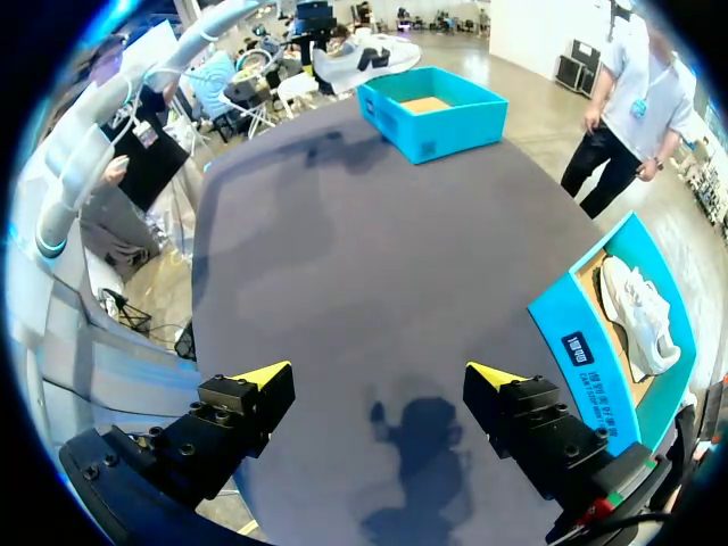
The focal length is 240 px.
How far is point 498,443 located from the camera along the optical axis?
72mm

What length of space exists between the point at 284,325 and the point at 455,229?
0.37 metres

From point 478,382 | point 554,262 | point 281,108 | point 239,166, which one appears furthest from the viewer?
point 281,108

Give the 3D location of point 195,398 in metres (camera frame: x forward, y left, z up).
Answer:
(0.559, 0.631, -0.406)

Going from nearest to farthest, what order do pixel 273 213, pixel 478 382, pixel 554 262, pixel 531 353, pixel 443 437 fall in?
pixel 478 382, pixel 443 437, pixel 531 353, pixel 554 262, pixel 273 213

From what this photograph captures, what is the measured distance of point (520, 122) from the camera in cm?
183.2

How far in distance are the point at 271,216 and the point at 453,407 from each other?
55.3 cm

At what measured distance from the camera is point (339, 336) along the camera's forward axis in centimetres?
38.5

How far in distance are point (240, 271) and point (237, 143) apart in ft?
9.98

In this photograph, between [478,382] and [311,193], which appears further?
[311,193]

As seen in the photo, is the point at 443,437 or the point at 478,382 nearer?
the point at 478,382

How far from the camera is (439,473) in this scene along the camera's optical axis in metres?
0.27

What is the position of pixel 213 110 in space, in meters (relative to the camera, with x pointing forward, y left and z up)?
(1.946, 2.167, 2.195)

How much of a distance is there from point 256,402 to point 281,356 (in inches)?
13.62

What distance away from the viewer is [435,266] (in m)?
0.41

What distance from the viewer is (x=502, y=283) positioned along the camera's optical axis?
1.264ft

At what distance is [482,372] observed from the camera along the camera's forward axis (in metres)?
0.10

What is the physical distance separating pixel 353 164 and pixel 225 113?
3.02m

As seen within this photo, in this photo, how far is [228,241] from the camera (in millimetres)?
515

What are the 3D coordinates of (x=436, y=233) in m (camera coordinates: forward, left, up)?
(0.444, -0.108, 0.088)

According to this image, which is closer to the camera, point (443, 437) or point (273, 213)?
point (443, 437)

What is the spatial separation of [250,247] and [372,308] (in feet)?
1.07

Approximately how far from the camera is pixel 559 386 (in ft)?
0.96
